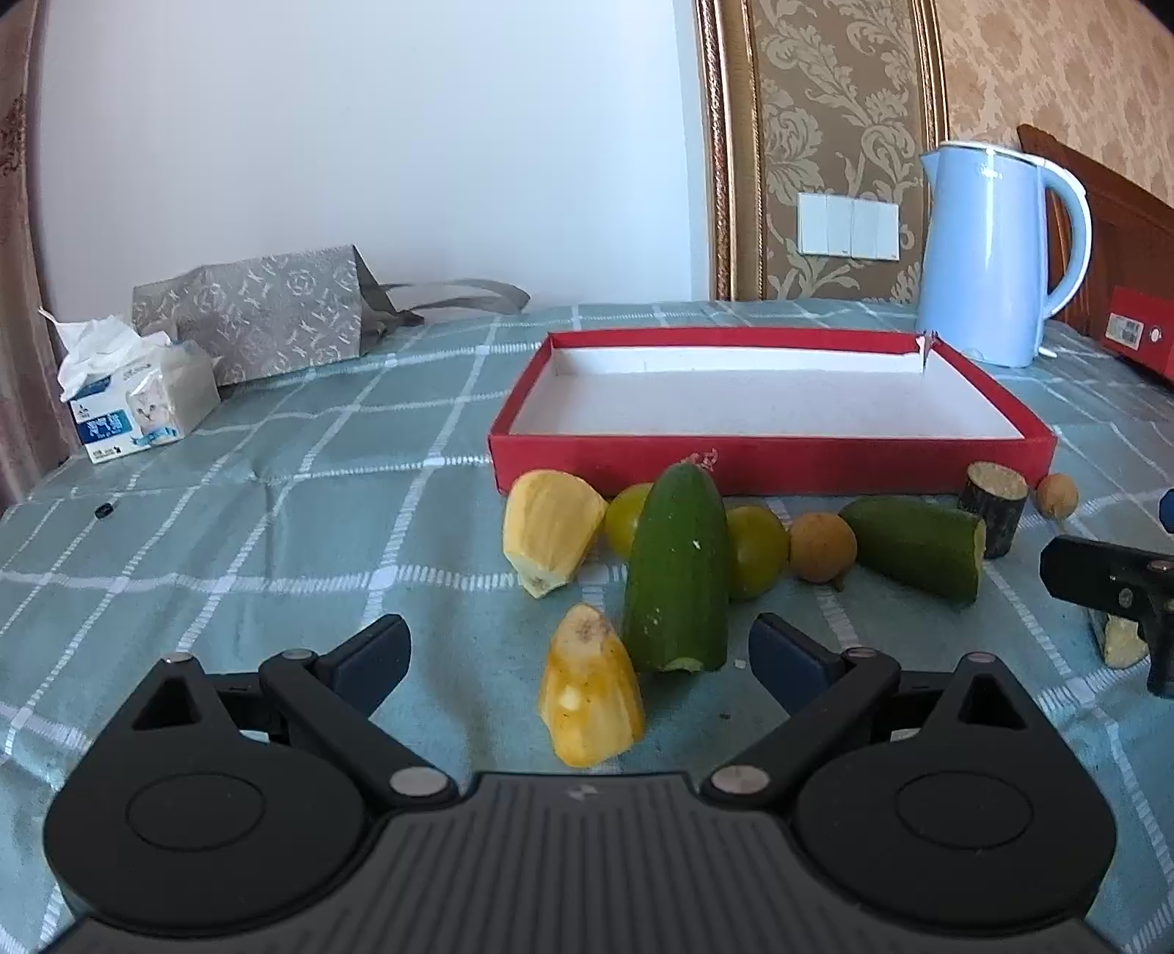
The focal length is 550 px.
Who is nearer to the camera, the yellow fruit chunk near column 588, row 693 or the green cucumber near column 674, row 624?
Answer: The yellow fruit chunk is in front.
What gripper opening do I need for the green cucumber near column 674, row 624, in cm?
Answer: Close to 3.2cm.
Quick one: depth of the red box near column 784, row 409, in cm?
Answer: I'd estimate 34.3cm.
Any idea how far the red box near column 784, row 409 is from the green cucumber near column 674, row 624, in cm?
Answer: Best guess: 23.6cm.
